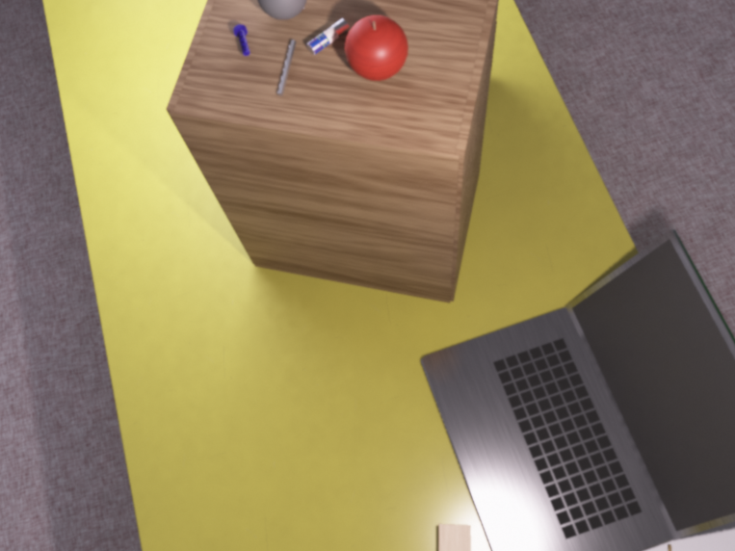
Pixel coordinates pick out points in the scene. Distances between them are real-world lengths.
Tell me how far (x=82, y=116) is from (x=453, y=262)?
76.3cm

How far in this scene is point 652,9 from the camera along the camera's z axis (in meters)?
2.114

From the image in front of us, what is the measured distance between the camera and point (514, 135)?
129.3cm

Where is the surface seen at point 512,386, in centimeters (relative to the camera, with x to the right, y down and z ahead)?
(21.3, 16.3, 112.1)

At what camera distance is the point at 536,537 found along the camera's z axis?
104.2 centimetres

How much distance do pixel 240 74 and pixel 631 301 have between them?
0.605m

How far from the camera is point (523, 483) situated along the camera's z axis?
1070mm

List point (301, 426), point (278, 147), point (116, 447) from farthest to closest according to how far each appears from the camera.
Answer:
point (116, 447) → point (301, 426) → point (278, 147)

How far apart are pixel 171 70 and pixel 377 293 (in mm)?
583

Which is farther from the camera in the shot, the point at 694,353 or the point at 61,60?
the point at 61,60

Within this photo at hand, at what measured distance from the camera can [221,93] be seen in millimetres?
839

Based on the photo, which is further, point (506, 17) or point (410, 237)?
point (506, 17)

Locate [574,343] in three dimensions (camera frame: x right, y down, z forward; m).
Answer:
(0.308, 0.101, 1.138)

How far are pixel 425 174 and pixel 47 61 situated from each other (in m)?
1.777

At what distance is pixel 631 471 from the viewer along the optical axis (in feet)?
3.491

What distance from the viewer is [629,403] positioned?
1.073 metres

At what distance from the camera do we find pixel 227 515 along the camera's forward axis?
3.600 ft
